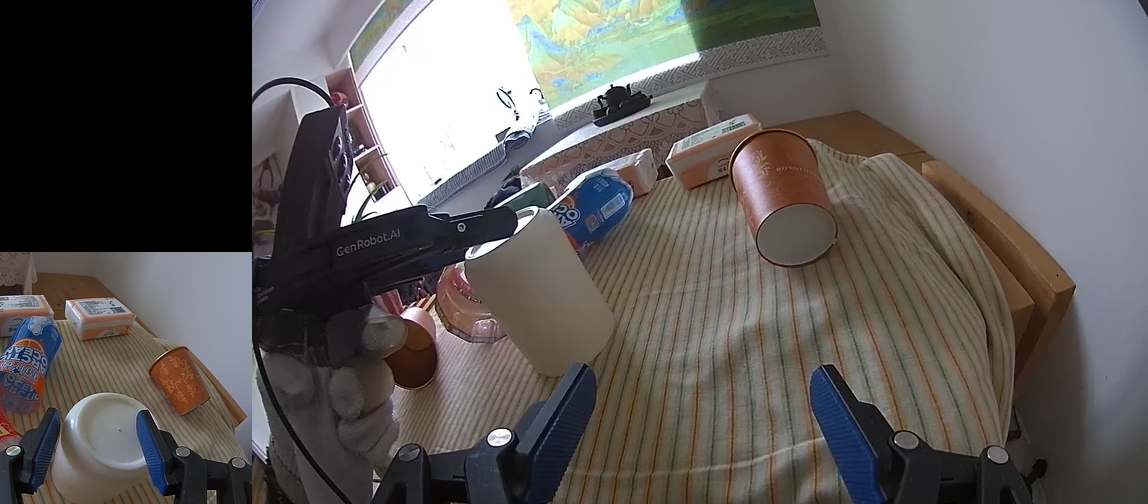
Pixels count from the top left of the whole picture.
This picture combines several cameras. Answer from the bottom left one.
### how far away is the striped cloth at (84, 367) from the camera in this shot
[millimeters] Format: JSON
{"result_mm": 293}

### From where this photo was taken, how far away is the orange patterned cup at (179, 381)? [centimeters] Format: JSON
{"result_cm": 27}

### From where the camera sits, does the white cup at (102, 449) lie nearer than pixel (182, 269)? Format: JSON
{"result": true}

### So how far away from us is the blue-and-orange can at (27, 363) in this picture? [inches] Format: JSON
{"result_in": 7}

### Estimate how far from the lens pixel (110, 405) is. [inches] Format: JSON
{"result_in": 5}

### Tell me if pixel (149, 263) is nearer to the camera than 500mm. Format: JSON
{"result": false}

